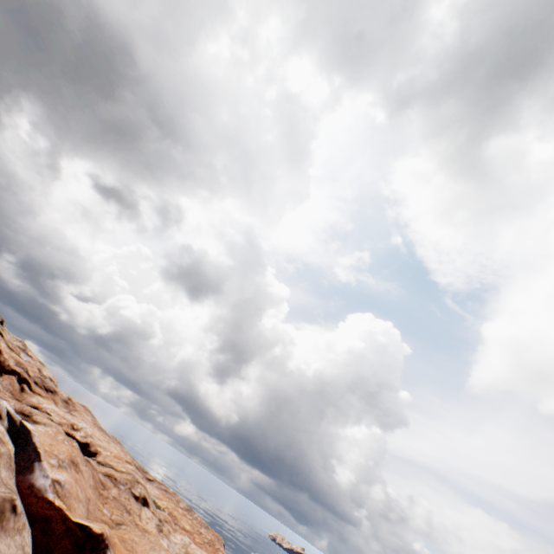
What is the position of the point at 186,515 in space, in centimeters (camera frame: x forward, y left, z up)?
(4866, 1589, -4189)

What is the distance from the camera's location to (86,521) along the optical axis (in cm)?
2103

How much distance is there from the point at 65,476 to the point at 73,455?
340 cm

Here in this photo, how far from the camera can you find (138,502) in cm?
3080

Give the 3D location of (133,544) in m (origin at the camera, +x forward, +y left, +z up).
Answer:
(24.11, 12.47, -23.24)

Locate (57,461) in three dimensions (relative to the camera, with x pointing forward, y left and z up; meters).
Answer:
(22.89, 18.13, -15.27)

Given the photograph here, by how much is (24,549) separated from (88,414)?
41784mm

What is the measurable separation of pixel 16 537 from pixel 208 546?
41148mm

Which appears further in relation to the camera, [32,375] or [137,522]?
[32,375]

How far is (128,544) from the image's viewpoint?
2341 cm

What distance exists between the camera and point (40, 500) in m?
19.4

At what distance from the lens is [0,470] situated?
55.7 feet

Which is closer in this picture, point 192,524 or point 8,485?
point 8,485

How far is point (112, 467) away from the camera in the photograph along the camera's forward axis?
3162cm

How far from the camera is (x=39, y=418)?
26.4 m

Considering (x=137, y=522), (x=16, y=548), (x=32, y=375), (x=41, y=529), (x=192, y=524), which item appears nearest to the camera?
(x=16, y=548)

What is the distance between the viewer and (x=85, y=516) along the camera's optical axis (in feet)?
74.6

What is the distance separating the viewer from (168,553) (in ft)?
85.9

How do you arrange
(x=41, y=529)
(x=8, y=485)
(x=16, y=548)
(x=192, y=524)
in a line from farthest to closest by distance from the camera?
(x=192, y=524) > (x=41, y=529) > (x=8, y=485) > (x=16, y=548)

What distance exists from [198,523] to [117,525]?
1231 inches

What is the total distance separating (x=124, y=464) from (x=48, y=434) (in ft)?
48.6

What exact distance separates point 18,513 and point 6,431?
806cm

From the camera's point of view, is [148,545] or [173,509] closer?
[148,545]
